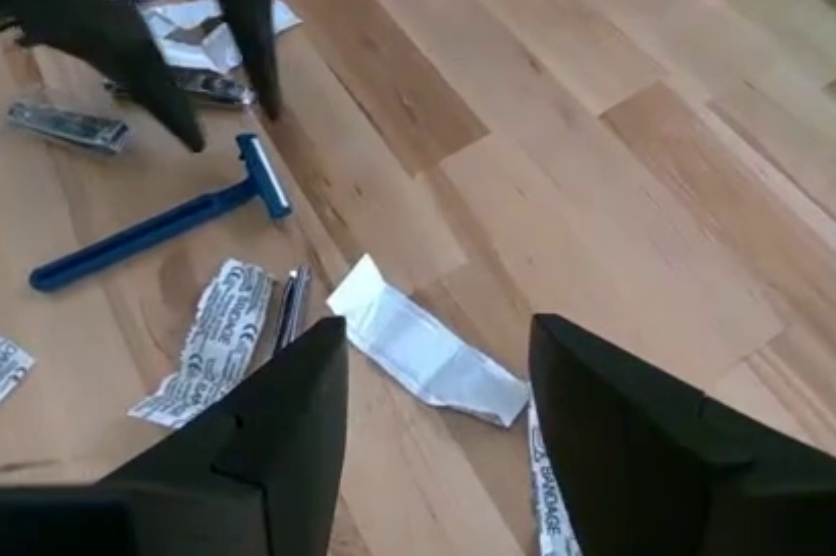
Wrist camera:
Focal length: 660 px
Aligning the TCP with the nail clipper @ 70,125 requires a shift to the left.
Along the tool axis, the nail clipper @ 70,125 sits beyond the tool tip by 0.22 metres.
